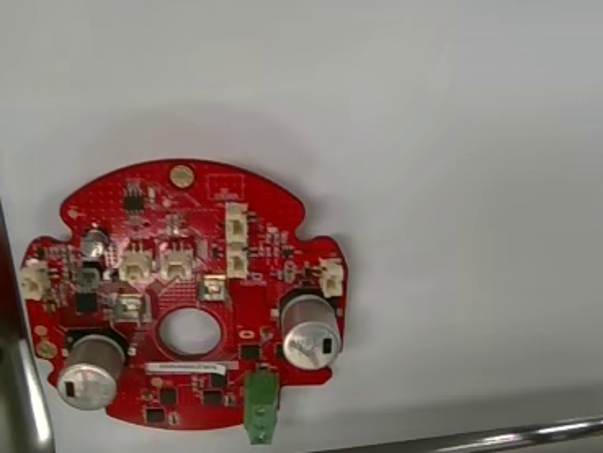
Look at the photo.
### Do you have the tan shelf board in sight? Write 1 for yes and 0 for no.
0

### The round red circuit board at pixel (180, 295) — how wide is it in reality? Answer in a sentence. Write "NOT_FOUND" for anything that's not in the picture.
The round red circuit board at pixel (180, 295) measures 9.1 cm across.

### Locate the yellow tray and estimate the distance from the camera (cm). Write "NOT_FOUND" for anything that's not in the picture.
NOT_FOUND

